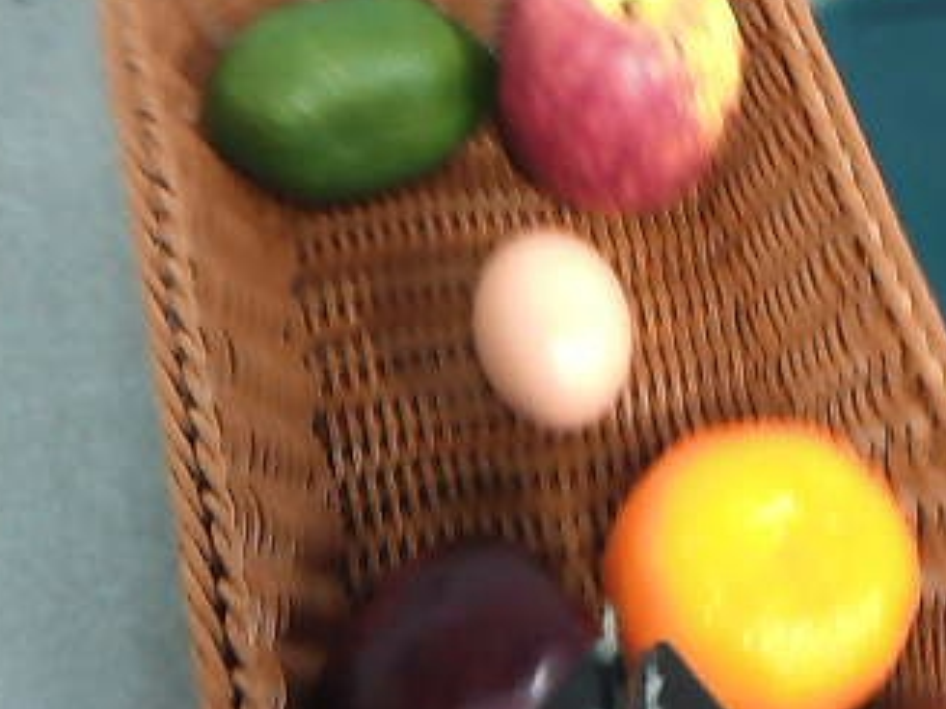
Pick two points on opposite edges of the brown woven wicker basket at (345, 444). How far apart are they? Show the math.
Real span ≈ 19.6 cm
Endpoints: (164, 441), (930, 301)
Apparent span = √((930 − 164)² + (441 − 301)²) = 779 px
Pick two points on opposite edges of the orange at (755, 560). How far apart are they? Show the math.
Real span ≈ 7.3 cm
Endpoints: (640, 483), (897, 655)
Apparent span = √((897 − 640)² + (655 − 483)²) = 309 px
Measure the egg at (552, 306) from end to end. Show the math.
Real span ≈ 5.6 cm
Endpoints: (552, 230), (552, 429)
Apparent span = 429 − 230 = 199 px
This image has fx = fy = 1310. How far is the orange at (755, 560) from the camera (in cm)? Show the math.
Depth = focal length × real span / apparent span = 1310 × 7.3 / 309 = 30.9 cm
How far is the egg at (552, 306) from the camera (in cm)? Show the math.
Depth = focal length × real span / apparent span = 1310 × 5.6 / 199 = 36.9 cm
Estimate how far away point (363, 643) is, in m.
0.292
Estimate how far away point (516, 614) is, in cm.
29.1
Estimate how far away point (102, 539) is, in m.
0.357
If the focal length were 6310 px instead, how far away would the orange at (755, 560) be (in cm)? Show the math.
Depth = focal length × real span / apparent span = 6310 × 7.3 / 309 = 149.1 cm
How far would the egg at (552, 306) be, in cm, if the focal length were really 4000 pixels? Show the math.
Depth = focal length × real span / apparent span = 4000 × 5.6 / 199 = 112.6 cm
